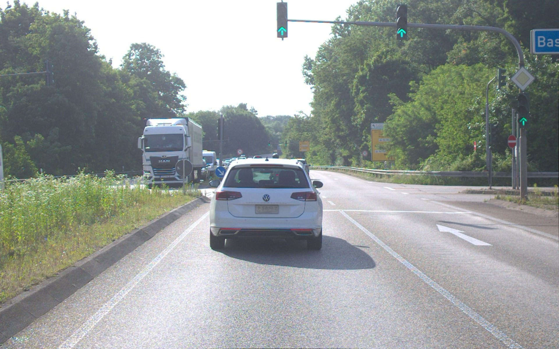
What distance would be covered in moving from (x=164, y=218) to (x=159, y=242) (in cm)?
400

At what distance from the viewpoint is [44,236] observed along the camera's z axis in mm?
15483

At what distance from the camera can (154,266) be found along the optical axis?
44.1ft

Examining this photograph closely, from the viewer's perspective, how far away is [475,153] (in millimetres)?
65002

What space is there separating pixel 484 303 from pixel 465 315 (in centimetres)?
100

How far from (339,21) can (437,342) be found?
2481 centimetres

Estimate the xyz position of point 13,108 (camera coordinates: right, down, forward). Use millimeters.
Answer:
(-21009, -4916, 79230)

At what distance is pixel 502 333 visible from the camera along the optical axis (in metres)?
8.74

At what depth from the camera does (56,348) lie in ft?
25.8

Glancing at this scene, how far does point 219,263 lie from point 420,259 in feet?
10.2

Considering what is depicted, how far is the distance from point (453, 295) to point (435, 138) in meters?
65.0

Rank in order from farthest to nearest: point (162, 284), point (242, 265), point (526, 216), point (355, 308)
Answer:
1. point (526, 216)
2. point (242, 265)
3. point (162, 284)
4. point (355, 308)

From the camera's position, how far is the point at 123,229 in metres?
17.5

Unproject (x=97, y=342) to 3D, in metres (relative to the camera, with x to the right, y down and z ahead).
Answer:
(-1.46, 1.38, 8.08)

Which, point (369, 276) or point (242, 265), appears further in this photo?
point (242, 265)

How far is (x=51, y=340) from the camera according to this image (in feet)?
26.7

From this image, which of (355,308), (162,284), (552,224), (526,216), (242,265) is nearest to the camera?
(355,308)

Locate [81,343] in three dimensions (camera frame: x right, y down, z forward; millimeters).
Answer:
(-1581, 1384, 8039)

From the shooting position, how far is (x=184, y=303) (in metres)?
10.4

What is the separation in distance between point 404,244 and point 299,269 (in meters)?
4.20

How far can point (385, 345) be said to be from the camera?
8.03 meters

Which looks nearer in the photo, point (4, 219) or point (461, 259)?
point (4, 219)

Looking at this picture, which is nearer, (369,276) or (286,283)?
(286,283)
